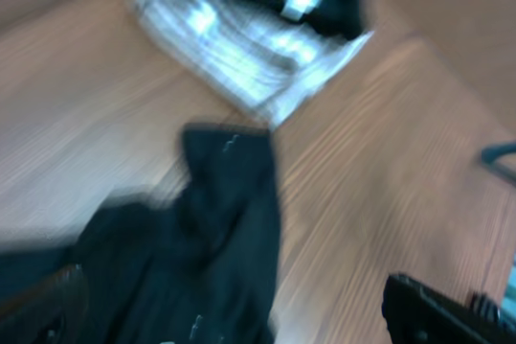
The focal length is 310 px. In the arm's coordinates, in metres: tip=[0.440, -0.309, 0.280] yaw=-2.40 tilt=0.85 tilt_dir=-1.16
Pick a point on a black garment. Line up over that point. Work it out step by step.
Black garment: at (177, 262)
Going straight down, the gripper lands at: (150, 282)
Offset right in the image ≈ 0.023 m
Offset up in the image ≈ 0.019 m
Image right, in the arm's axes = (cos(yaw), sin(yaw)) = (cos(-2.40), sin(-2.40)) = (-0.737, -0.675)
Image up, in the arm's axes = (-sin(yaw), cos(yaw)) = (0.675, -0.737)
Move = offset right × image right + offset up × image up = 0.023 × (-0.737, -0.675) + 0.019 × (0.675, -0.737) = (-0.004, -0.030) m
New position = tip + move = (0.440, -0.309) + (-0.004, -0.030) = (0.436, -0.339) m
Length of the move = √((-0.004)² + (-0.030)²) = 0.030 m
Lined up to begin with (within 0.02 m)? 0.030 ≥ 0.02, so no
